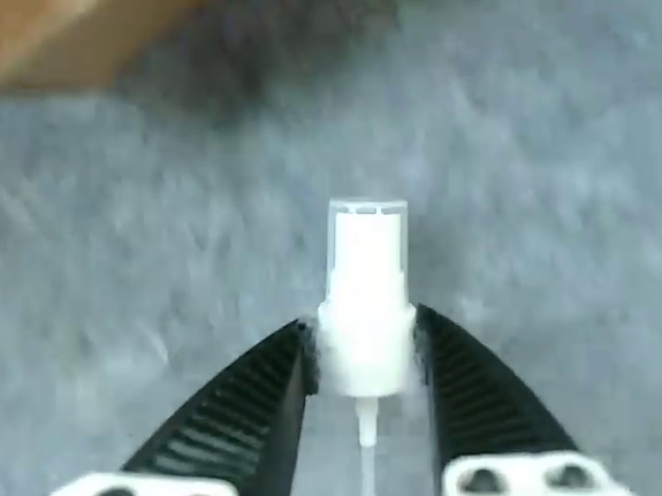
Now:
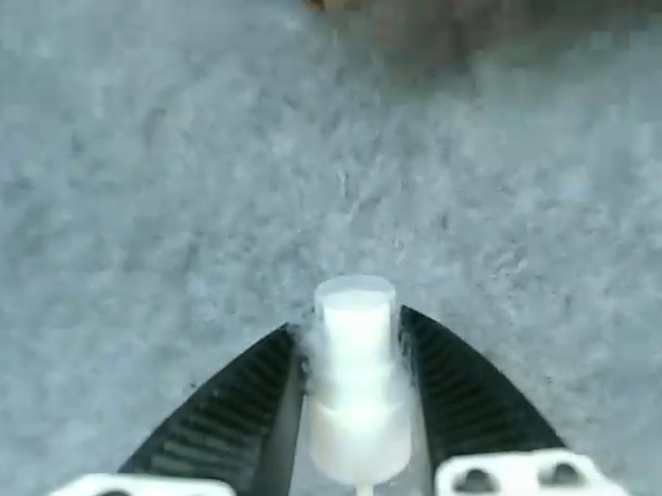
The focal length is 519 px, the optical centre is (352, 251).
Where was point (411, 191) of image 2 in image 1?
[257, 222]
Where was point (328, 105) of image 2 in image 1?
[147, 167]
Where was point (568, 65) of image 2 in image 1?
[354, 59]
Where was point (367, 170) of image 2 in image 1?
[208, 213]
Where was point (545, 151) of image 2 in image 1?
[366, 147]
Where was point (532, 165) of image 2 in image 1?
[360, 164]
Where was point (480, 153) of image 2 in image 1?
[307, 168]
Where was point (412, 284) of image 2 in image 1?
[294, 307]
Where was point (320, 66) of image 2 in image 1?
[124, 133]
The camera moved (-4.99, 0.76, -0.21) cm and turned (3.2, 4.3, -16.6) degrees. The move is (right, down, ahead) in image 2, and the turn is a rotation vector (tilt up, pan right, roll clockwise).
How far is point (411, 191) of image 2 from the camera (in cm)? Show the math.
In image 1: (257, 222)
Lens distortion: small
With the camera's turn undone = (257, 222) rotated by (-3.2, -4.3, 16.6) degrees = (225, 218)
Disparity in x = 225 − 411 = -186 px
Pixels from centre = 225 − 352 = -127 px
Depth = (focal length × move right − pixels from centre × move ahead) / disparity = (519 × (-4.99) − (-127) × (-0.21)) / (-186) = (-2589.81 − 26.67) / (-186) = -2616.48 / (-186) = 14.1 cm
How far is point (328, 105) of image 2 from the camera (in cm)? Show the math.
In image 1: (147, 167)
Lens distortion: small
With the camera's turn undone = (147, 167) rotated by (-3.2, -4.3, 16.6) degrees = (133, 132)
Disparity in x = 133 − 328 = -195 px
Pixels from centre = 133 − 352 = -219 px
Depth = (focal length × move right − pixels from centre × move ahead) / disparity = (519 × (-4.99) − (-219) × (-0.21)) / (-195) = (-2589.81 − 45.99) / (-195) = -2635.8 / (-195) = 13.5 cm
